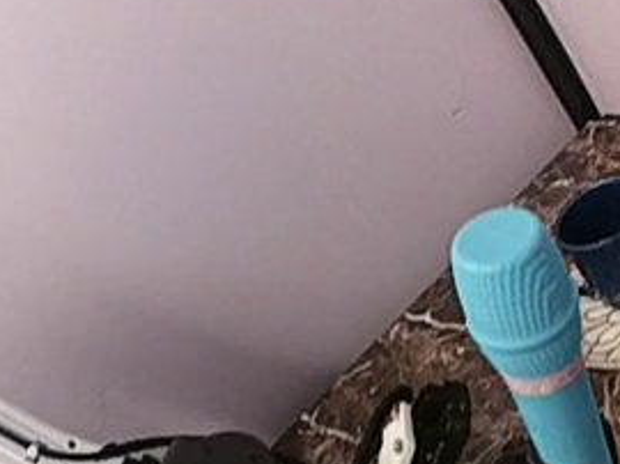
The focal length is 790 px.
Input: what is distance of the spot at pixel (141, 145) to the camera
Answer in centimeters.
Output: 79.2 cm
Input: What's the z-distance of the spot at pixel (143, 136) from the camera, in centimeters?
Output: 79.2 cm
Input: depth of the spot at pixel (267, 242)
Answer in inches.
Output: 33.9 in
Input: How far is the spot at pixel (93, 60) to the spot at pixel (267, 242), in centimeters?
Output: 27.1 cm
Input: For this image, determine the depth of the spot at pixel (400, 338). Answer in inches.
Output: 33.5 in
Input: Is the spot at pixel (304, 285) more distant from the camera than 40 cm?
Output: Yes
